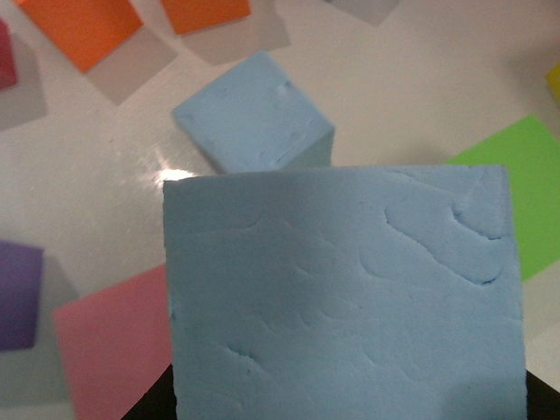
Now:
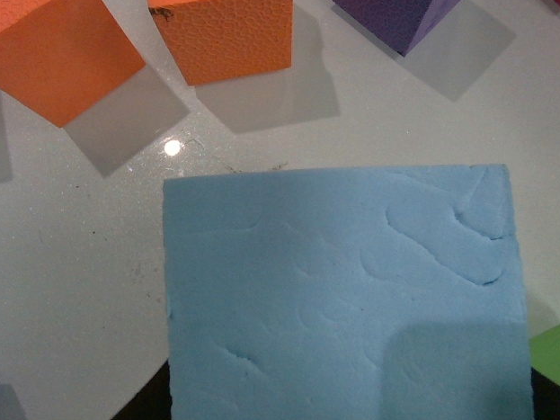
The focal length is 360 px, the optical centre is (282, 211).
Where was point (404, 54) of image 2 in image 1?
out of view
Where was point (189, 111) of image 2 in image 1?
[177, 53]
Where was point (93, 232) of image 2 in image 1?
[112, 145]
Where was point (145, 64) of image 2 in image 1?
[142, 24]
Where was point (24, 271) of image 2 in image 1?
[62, 177]
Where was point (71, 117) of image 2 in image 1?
[91, 66]
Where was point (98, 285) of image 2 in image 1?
[117, 181]
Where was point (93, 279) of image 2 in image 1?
[114, 177]
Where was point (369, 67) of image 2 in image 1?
[311, 9]
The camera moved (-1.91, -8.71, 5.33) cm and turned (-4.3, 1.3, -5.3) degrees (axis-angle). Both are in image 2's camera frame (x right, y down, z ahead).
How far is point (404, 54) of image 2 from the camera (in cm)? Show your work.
In image 1: out of view, so can't triangulate
Depth ≈ 19.8 cm
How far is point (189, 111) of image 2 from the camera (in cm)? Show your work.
In image 1: (177, 53)
Lens distortion: small
Corrected for the turn = (177, 53) rotated by (4.3, -1.3, 5.3) degrees = (181, 8)
Disparity in y = 8 - 111 = -103 px
Pixels from centre = 8 - 211 = -203 px
Depth = (focal length × move down - pixels from centre × move ahead) / disparity = (360 × (-8.71) - (-203) × 5.33) / (-103) = (-3135.6 - (-1081.99)) / (-103) = -2053.61 / (-103) = 19.9 cm
